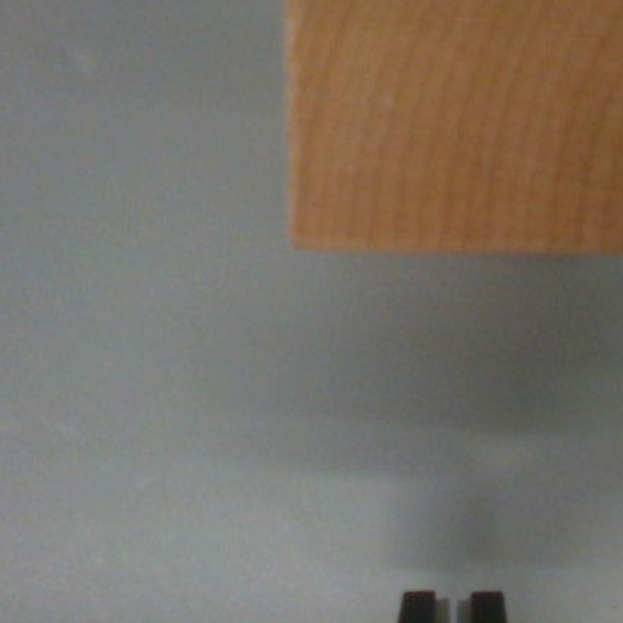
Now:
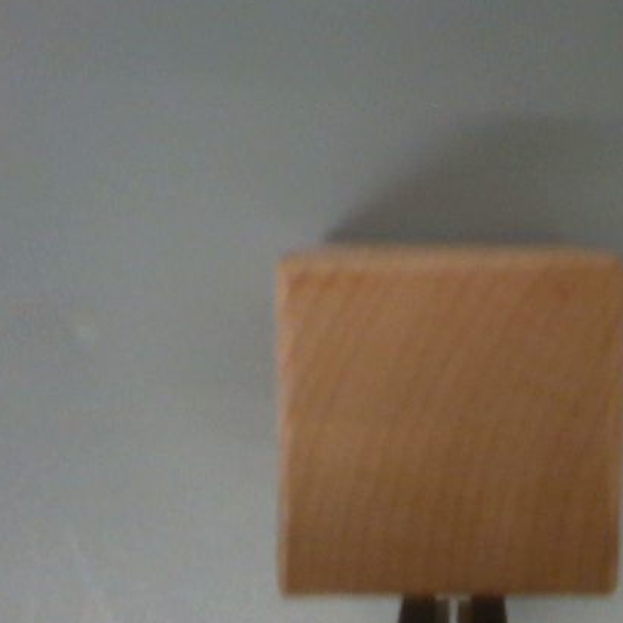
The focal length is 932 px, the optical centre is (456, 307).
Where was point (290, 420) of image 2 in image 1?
[299, 47]
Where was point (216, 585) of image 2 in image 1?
[221, 333]
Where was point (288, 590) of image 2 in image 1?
[298, 235]
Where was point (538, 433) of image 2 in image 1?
[563, 69]
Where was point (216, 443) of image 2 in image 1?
[221, 181]
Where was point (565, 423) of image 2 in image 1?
[592, 57]
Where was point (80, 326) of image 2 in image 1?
[79, 51]
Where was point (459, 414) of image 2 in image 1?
[480, 45]
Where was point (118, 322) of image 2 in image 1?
[119, 47]
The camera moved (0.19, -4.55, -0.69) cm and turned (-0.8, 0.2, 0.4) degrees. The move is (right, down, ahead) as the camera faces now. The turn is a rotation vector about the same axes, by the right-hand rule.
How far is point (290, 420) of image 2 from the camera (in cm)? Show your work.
Same point in image 1: (299, 47)
Lens distortion: small
Without the rotation = (299, 47) rotated by (0.8, -0.2, -0.4) degrees = (293, 34)
Disparity in y = 34 - 420 = -386 px
Pixels from centre = 34 - 307 = -273 px
Depth = (focal length * move down - pixels from centre * move ahead) / disparity = (932 * (-4.55) - (-273) * (-0.69)) / (-386) = (-4240.6 - 188.37) / (-386) = -4428.97 / (-386) = 11.5 cm
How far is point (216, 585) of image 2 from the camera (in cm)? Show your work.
Same point in image 1: (221, 333)
Lens distortion: small
Without the rotation = (221, 333) rotated by (0.8, -0.2, -0.4) degrees = (218, 322)
Disparity in y = 322 - 585 = -263 px
Pixels from centre = 322 - 307 = 15 px
Depth = (focal length * move down - pixels from centre * move ahead) / disparity = (932 * (-4.55) - 15 * (-0.69)) / (-263) = (-4240.6 - (-10.35)) / (-263) = -4230.25 / (-263) = 16.1 cm
